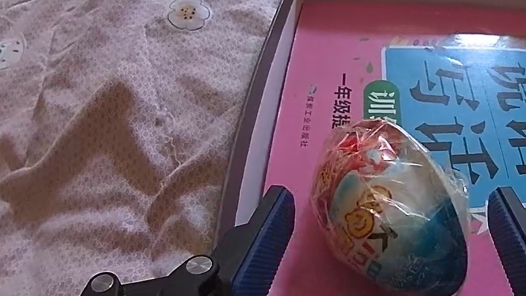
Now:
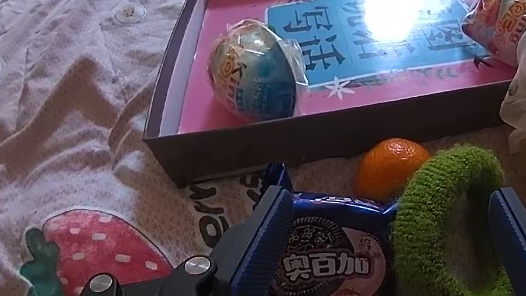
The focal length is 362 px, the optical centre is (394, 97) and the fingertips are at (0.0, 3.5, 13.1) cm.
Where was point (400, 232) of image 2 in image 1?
out of view
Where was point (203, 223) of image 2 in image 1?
out of view
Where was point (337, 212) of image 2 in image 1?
out of view
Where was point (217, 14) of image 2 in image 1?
[312, 41]
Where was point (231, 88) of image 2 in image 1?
[362, 256]
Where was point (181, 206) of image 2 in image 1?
out of view
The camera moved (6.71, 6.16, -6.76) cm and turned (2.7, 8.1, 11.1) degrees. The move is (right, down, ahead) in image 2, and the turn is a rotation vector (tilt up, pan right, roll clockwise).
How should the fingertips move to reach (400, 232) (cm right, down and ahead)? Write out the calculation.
Same point in image 1: out of view, so can't triangulate
Depth by eye ≈ 12.0 cm
Right of the camera ≈ 0.2 cm
Down from the camera ≈ 4.7 cm
From the fingertips = (right, down, depth) − fingertips = (0.2, 4.7, 12.0) − (0.0, 3.5, 13.1) = (0.2, 1.2, -1.1) cm
Between the fingers? yes
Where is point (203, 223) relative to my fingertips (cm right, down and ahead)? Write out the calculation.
Same point in image 1: out of view, so can't triangulate
Depth by eye ≈ 14.9 cm
Right of the camera ≈ -9.2 cm
Down from the camera ≈ 6.0 cm
From the fingertips = (right, down, depth) − fingertips = (-9.2, 6.0, 14.9) − (0.0, 3.5, 13.1) = (-9.2, 2.5, 1.8) cm
Between the fingers? no
